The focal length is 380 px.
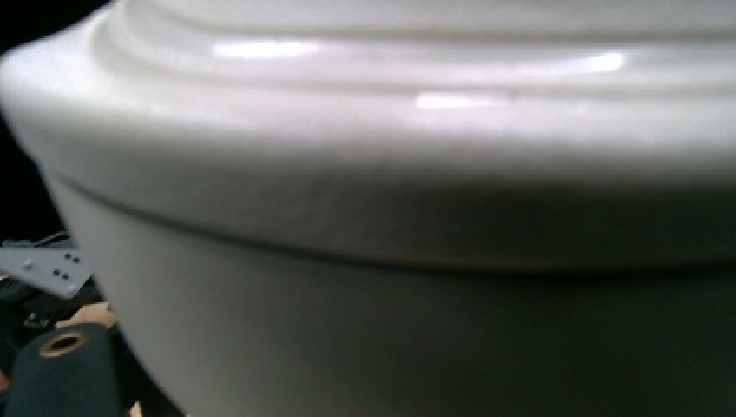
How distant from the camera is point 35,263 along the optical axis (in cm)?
31.6

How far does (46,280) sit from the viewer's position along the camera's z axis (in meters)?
0.32

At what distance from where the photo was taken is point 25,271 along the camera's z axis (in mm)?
310
